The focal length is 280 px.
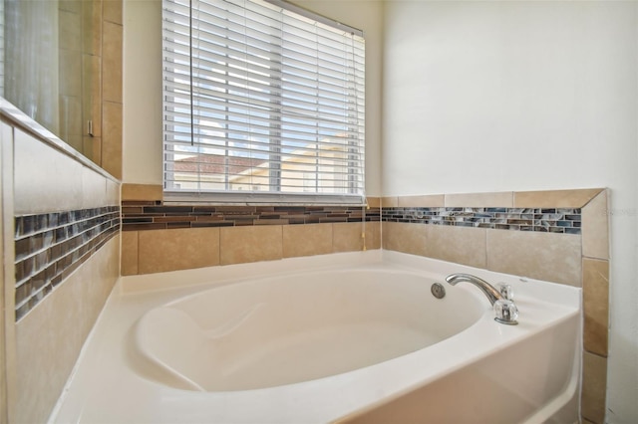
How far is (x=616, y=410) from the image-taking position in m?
0.91

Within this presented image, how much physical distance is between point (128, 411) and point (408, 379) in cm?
52

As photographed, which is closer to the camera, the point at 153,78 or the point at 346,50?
the point at 153,78

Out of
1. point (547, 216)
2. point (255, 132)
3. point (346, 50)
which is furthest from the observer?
point (346, 50)

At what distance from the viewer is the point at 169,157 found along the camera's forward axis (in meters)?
1.35

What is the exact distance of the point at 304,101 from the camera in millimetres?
1661

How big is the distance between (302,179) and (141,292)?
975 millimetres

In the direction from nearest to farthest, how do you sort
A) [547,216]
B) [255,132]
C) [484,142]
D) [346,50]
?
[547,216], [484,142], [255,132], [346,50]

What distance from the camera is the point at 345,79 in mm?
1794

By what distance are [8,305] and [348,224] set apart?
1.59 meters

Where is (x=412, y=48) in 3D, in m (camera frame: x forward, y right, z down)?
(1.66, 0.55, -0.98)

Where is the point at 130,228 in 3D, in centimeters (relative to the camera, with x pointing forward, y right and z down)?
(125, -84, 7)

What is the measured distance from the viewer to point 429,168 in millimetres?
1554

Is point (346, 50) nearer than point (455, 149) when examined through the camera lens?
No

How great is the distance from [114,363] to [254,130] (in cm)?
120

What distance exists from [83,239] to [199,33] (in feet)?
4.06

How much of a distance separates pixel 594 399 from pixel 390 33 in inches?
81.0

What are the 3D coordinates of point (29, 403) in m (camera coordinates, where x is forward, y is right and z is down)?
(0.33, -0.34, 0.23)

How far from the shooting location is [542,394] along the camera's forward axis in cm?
86

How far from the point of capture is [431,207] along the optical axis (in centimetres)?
155

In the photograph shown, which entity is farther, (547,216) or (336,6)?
(336,6)

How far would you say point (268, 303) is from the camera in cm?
137

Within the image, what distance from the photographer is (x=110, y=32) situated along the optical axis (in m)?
1.19
